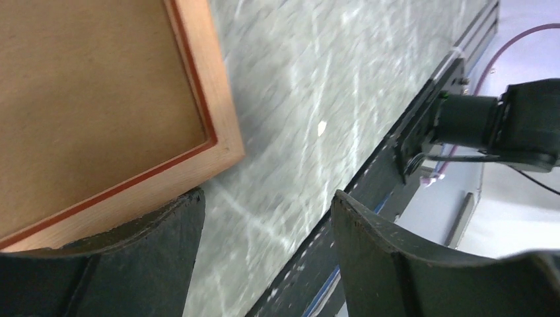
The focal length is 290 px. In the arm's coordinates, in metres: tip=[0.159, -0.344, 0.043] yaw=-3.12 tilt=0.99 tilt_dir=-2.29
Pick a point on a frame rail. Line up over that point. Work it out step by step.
Frame rail: pixel (212, 105)
Going straight down, the gripper lands at: (233, 181)
Error right in the image ≈ -0.018 m
Error up in the image ≈ 0.045 m
Image right, in the arm's axes = (cos(yaw), sin(yaw)) = (cos(-3.12), sin(-3.12)) = (-1.000, -0.022)
Image up, in the arm's axes = (-sin(yaw), cos(yaw)) = (0.022, -1.000)
Move = error right × image right + error up × image up = -0.018 × (-1.000, -0.022) + 0.045 × (0.022, -1.000) = (0.019, -0.045) m
New position = tip + move = (0.159, -0.344) + (0.019, -0.045) = (0.178, -0.389) m
Distance to move = √(0.019² + (-0.045)²) = 0.049 m
Already lined up (within 0.02 m)? 0.049 ≥ 0.02, so no
